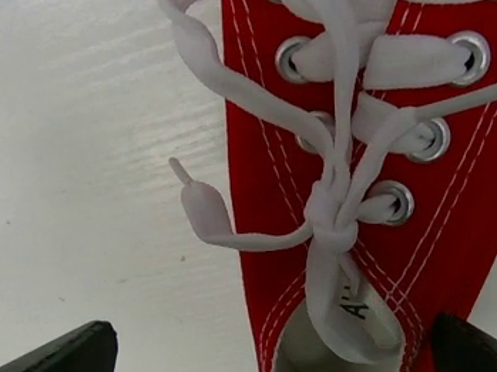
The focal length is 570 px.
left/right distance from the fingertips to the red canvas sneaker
1.0 inches right
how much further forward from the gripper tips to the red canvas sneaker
0.5 inches
